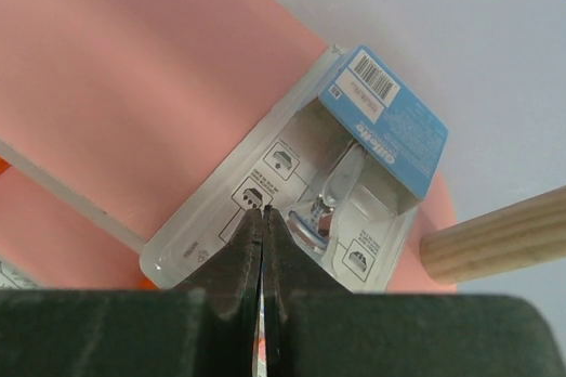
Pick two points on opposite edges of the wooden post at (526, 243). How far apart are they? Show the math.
Physical size: about 2.8 cm
Edges: (513, 205), (534, 264)
Size in pixels = sqrt((534 - 513)^2 + (264 - 205)^2) = 63 px
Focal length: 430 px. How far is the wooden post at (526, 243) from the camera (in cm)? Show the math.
Distance = focal length * physical size / size in pixels = 430 * 2.8 / 63 = 19.1 cm
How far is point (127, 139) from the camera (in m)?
0.179
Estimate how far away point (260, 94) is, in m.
0.228
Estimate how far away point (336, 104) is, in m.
0.223
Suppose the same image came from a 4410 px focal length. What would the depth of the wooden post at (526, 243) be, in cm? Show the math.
Distance = focal length * physical size / size in pixels = 4410 * 2.8 / 63 = 196.0 cm
